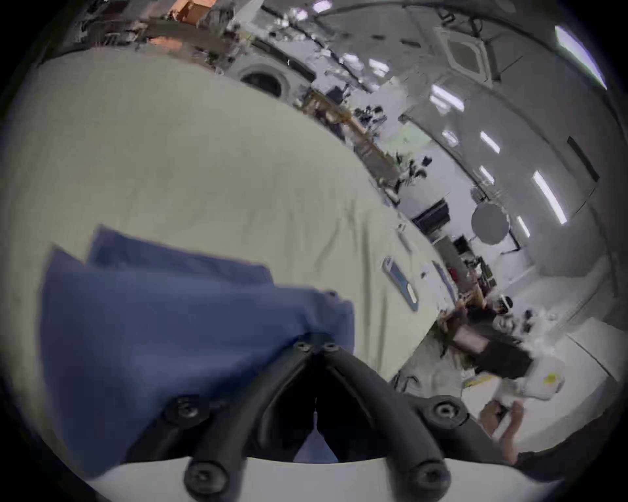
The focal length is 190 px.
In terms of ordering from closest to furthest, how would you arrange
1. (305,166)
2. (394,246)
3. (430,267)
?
1. (305,166)
2. (394,246)
3. (430,267)

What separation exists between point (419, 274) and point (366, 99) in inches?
290.85

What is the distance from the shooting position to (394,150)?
4.45m

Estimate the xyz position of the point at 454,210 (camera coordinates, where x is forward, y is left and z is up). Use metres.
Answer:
(5.387, -5.030, 1.475)

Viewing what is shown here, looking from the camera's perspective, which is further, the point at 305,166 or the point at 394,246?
the point at 394,246

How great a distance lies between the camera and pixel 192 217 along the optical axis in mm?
154

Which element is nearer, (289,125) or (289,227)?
(289,227)

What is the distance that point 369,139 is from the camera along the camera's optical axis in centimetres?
168.4

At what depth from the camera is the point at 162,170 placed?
0.482ft

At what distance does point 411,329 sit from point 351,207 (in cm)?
32.7

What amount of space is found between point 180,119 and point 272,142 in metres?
0.21

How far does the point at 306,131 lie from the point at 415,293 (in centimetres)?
70.8

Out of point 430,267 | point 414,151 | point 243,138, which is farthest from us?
point 414,151

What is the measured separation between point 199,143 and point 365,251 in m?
0.36

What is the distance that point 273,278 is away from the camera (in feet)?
0.61

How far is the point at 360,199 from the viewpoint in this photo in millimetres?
561

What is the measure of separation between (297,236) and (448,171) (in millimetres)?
7852

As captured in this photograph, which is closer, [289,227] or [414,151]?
[289,227]

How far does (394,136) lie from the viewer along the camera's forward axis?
4.54 meters

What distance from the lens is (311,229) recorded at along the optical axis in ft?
0.94

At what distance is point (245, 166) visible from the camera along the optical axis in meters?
0.25

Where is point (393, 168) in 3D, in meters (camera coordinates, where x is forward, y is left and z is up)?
(2.235, -1.081, 1.135)

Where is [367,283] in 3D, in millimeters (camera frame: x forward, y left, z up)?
(316, -93, -56)
